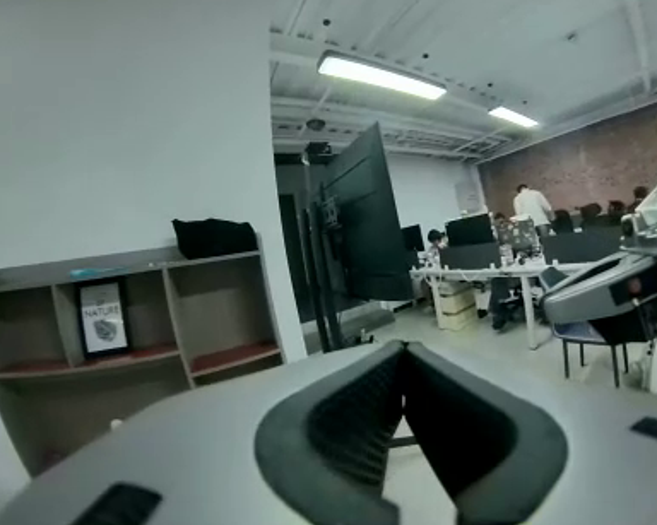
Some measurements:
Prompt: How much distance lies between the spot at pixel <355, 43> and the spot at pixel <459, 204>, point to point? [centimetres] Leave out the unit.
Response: 338.1

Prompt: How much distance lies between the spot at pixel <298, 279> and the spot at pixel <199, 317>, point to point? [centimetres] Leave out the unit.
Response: 285.6

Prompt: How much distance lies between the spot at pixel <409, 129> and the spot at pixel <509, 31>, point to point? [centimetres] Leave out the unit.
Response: 179.9

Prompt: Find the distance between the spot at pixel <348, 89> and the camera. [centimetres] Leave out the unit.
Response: 227.0

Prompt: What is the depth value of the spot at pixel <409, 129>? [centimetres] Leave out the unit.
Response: 303.9

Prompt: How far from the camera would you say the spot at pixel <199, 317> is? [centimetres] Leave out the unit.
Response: 78.7

